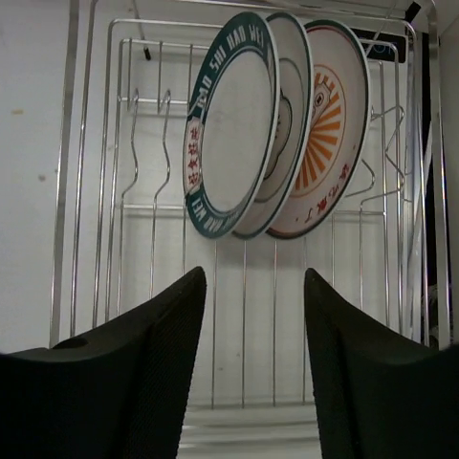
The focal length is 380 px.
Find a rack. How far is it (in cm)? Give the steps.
Location: (133, 241)
Edge pixels: (56, 225), (424, 225)
Apparent size = 424 - 56 = 368 px
Actual size ≈ 39.8 cm
Distance from the camera = focal length * actual size / apparent size = 380 * 39.8 / 368 = 41.1 cm
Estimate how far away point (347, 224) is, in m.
0.42
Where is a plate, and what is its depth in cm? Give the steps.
Location: (341, 93)
Edge pixels: (309, 232), (346, 27)
Apparent size = sqrt((346 - 309)^2 + (232 - 27)^2) = 208 px
Actual size ≈ 15.1 cm
Distance from the camera = focal length * actual size / apparent size = 380 * 15.1 / 208 = 27.6 cm
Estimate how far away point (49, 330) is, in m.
0.37
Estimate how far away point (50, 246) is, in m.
0.37
